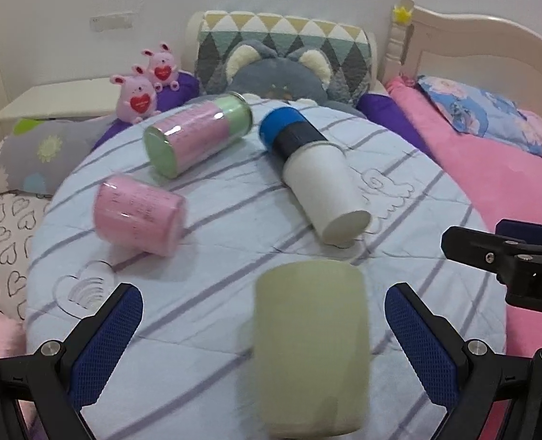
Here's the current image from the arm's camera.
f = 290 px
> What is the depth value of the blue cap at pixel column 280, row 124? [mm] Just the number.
332
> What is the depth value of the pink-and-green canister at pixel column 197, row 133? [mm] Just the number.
310
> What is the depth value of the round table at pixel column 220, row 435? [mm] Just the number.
154
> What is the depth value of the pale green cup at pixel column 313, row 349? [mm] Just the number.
148
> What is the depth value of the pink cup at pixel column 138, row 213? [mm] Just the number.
216
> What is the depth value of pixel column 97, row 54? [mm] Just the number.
1105
